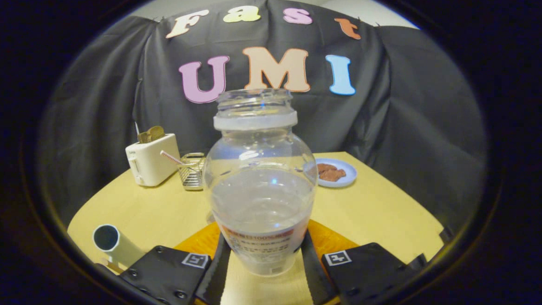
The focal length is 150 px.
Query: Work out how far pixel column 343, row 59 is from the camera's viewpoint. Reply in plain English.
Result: From the lens, pixel column 343, row 59 is about 63.6 centimeters away.
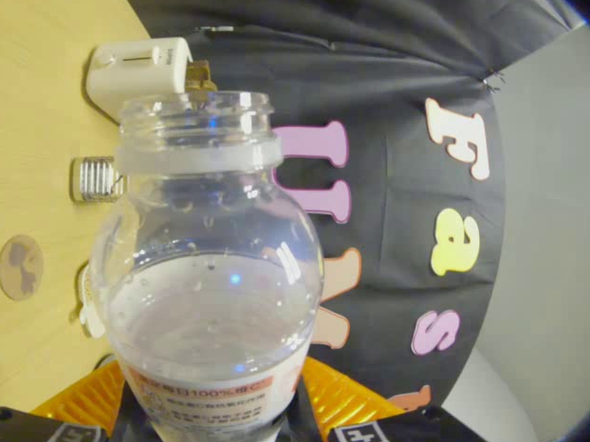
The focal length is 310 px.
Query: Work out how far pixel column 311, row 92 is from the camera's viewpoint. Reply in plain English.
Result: From the lens, pixel column 311, row 92 is about 89.7 centimeters away.
